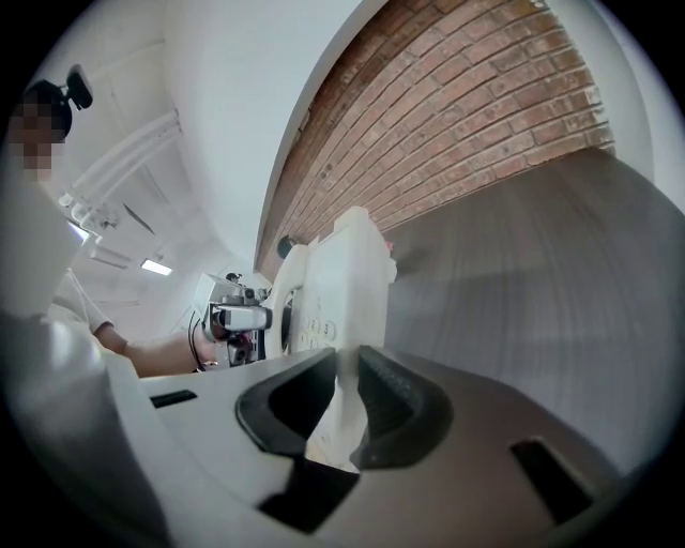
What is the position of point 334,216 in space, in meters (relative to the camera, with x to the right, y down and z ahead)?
(-0.087, -0.338, 1.011)

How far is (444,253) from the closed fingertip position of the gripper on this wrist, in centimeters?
40.1

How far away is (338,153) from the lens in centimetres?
66.0

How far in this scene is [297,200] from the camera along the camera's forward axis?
108.3 centimetres

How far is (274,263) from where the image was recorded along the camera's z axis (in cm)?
267.8

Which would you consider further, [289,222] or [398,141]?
[289,222]

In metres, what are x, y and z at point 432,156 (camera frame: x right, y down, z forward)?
(0.307, -0.406, 0.475)

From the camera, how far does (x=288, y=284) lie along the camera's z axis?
0.599ft

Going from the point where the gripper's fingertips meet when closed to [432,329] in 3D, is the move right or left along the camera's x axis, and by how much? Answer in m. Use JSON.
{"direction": "right", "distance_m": 0.167}

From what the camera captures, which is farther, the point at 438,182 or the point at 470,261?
the point at 438,182

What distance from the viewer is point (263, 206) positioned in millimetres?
1116

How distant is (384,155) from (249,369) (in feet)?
2.440

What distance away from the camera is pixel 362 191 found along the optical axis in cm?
75.8

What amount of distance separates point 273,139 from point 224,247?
441.7cm

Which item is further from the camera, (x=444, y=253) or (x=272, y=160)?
(x=272, y=160)

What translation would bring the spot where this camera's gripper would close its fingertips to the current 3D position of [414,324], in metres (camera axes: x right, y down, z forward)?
(0.146, 0.063, 0.205)

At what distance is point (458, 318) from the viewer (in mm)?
247

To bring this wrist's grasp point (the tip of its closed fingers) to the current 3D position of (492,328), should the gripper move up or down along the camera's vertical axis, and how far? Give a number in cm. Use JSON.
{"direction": "down", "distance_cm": 3.7}

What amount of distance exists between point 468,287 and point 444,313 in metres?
0.070

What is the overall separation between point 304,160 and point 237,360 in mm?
941

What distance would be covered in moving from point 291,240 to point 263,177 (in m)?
0.656

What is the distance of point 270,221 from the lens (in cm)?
155.2

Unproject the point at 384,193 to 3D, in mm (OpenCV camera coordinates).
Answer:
(172, -353, 702)

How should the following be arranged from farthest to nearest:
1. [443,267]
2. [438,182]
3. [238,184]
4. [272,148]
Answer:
[238,184], [272,148], [438,182], [443,267]

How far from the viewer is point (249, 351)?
0.733ft

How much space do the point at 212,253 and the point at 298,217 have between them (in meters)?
4.049

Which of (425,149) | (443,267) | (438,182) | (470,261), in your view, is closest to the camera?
(470,261)
